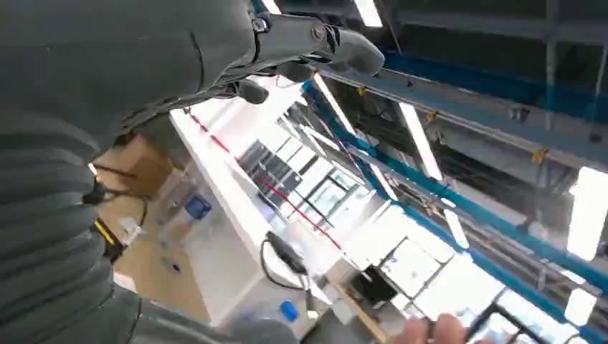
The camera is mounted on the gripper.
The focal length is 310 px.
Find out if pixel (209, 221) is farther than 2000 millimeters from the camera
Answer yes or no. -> no
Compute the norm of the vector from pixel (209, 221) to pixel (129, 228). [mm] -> 211 millimeters
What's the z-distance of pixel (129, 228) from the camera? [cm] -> 85 centimeters
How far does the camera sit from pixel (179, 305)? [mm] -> 735 millimeters
